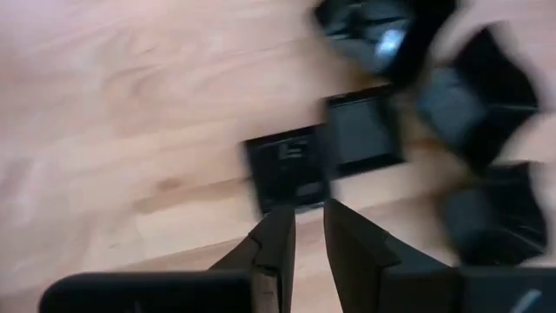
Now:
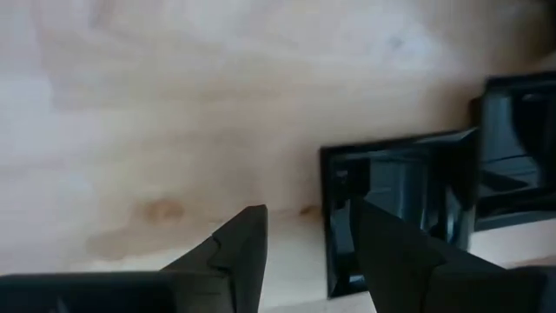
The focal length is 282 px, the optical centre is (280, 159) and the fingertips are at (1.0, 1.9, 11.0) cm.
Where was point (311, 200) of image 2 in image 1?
[244, 172]
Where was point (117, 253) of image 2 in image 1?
[149, 210]
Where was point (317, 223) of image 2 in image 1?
[250, 186]
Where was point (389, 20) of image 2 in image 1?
[276, 76]
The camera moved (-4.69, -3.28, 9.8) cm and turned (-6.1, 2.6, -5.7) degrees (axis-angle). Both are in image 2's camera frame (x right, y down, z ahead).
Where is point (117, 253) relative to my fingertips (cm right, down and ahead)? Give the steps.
Match in image 1: (149, 210)
Lens distortion: small
Corrected for the turn = (149, 210) rotated by (6.1, -2.6, 5.7) degrees = (132, 166)
Parallax in y = 166 − 253 = -87 px
Pixels from centre = 166 − 159 = 7 px
Depth = (focal length × move down − pixels from centre × move ahead) / parallax = (282 × (-3.28) − 7 × 9.8) / (-87) = (-924.96 − 68.6) / (-87) = -993.56 / (-87) = 11.4 cm
Right of the camera = (x − centre x) × depth / focal length = (117 − 280) × 11.4 / 282 = -6.6 cm
Down from the camera = (y − centre y) × depth / focal length = (253 − 159) × 11.4 / 282 = 3.8 cm
Offset = (right, down, depth) − fingertips = (-6.6, 3.8, 11.4) − (1.0, 1.9, 11.0) = (-7.6, 1.9, 0.4) cm
Between the fingers? no
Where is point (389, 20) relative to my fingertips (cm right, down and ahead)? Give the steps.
Match in image 1: (276, 76)
Lens distortion: small
Corrected for the turn = (276, 76) rotated by (6.1, -2.6, 5.7) degrees = (273, 41)
Parallax in x = 273 − 389 = -116 px
Pixels from centre = 273 − 280 = -7 px
Depth = (focal length × move right − pixels from centre × move ahead) / parallax = (282 × (-4.69) − (-7) × 9.8) / (-116) = (-1322.58 − (-68.6)) / (-116) = -1253.98 / (-116) = 10.8 cm
Right of the camera = (x − centre x) × depth / focal length = (389 − 280) × 10.8 / 282 = 4.2 cm
Down from the camera = (y − centre y) × depth / focal length = (20 − 159) × 10.8 / 282 = -5.3 cm
Offset = (right, down, depth) − fingertips = (4.2, -5.3, 10.8) − (1.0, 1.9, 11.0) = (3.2, -7.2, -0.2) cm
Between the fingers? no
